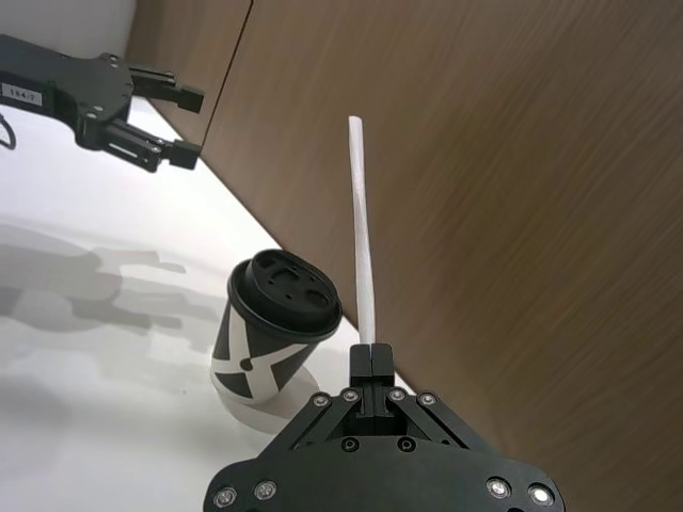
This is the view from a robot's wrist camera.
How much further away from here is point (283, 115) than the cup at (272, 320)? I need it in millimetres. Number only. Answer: 282
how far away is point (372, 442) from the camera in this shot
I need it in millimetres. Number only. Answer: 114
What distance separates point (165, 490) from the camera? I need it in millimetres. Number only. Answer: 258
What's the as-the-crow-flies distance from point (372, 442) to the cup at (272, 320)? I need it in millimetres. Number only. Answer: 181
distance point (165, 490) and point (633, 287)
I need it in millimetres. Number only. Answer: 361
